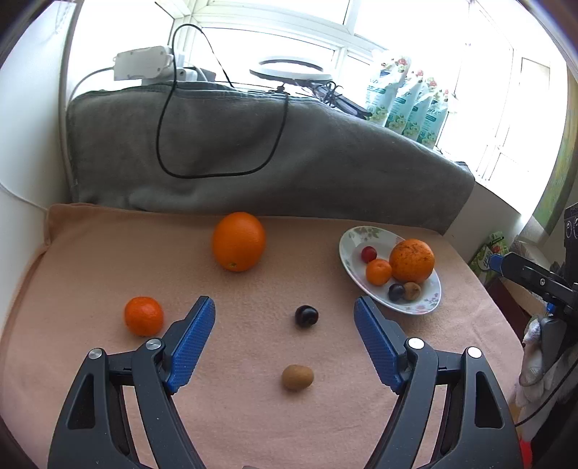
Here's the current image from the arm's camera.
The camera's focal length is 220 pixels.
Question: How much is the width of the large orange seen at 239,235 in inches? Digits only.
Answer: 2.4

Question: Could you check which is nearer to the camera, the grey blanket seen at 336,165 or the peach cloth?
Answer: peach cloth

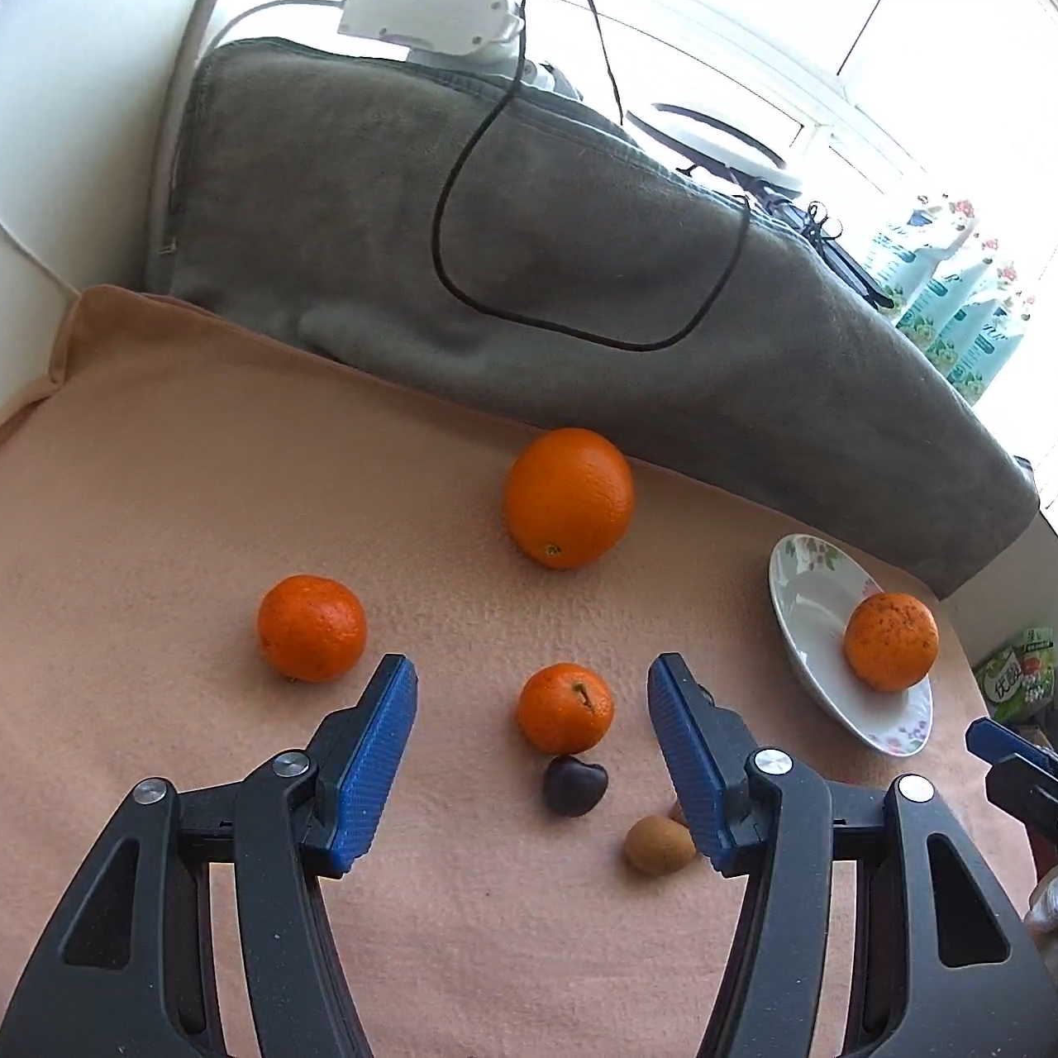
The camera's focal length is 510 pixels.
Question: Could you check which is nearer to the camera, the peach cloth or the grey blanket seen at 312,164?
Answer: peach cloth

